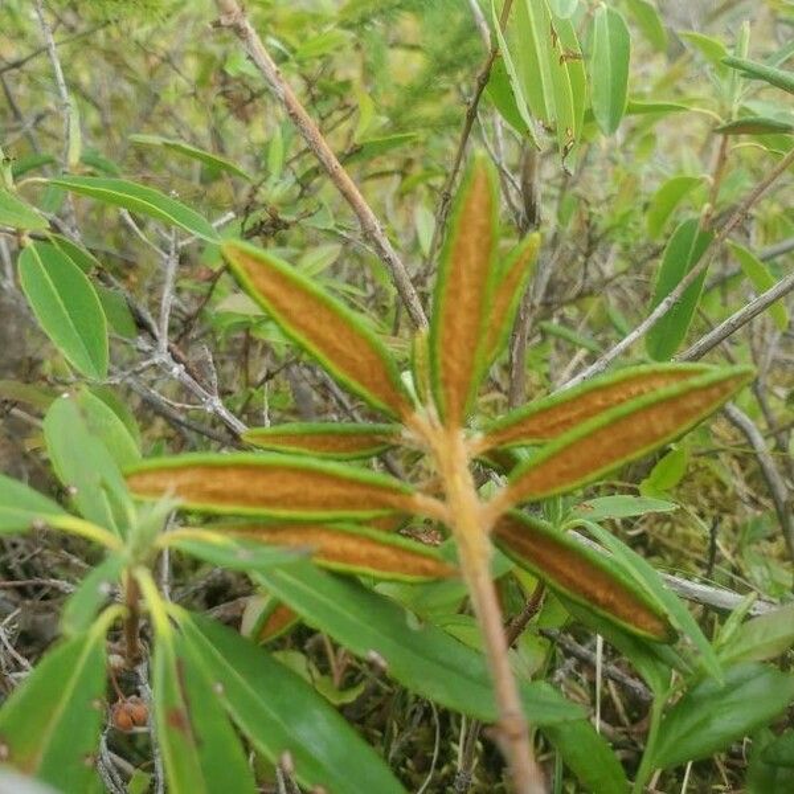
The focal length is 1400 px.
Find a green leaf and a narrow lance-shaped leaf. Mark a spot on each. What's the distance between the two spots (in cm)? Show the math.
Green leaf: at (405, 645), depth ≈ 19.1 cm
Narrow lance-shaped leaf: at (273, 487), depth ≈ 18.5 cm
Offset in the image plane ≈ 2.8 cm
Depth offset = 19.1 - 18.5 = 0.6 cm
Total distance = sqrt(offset in the image plane^2 + depth offset^2) = sqrt(2.8^2 + 0.6^2) = 2.9 cm
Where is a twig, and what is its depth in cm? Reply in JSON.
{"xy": [766, 473], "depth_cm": 31.6}
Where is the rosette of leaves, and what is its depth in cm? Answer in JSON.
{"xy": [450, 445], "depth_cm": 19.3}
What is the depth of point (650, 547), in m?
0.350
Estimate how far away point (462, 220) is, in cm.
18.7
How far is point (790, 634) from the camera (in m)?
0.218
